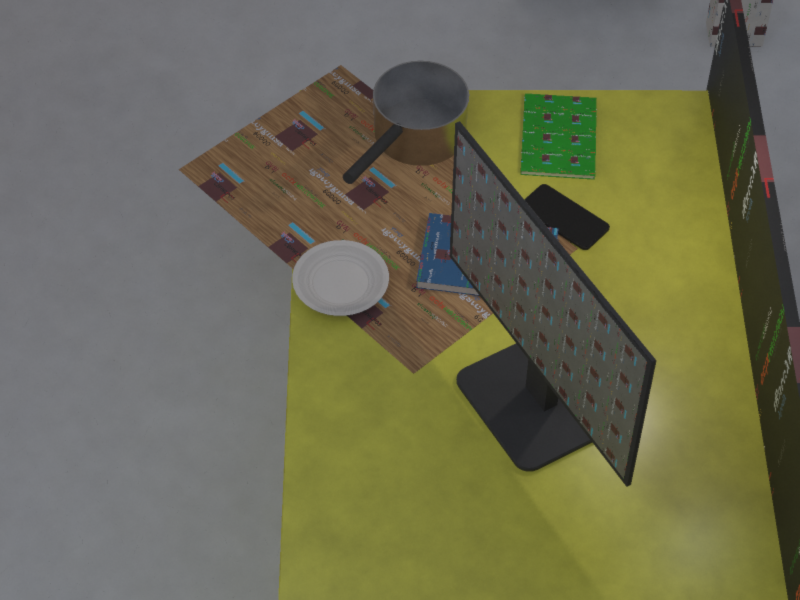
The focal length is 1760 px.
Q1. distance from the phone @ (567, 217) to the point at (555, 220)?
A1. 0.02 m

Q2. Which is nearer to the camera, would you say: the monitor @ (553, 325) or the phone @ (567, 217)?
A2. the monitor

Q3. Range to the book @ (559, 136)?
A3. 3.16 m

Q4. Which is further off, the point at (559, 324) or the pot @ (415, 115)?
A4. the pot @ (415, 115)

Q5. Distance, the point at (513, 456) to the pot @ (415, 115)?
A5. 0.75 m

Q6. Checking: how far is the book @ (559, 136) from the monitor @ (553, 325)?
A6. 0.66 m

Q7. Is the point at (503, 239) out past 2 m from the camera?
A7. yes

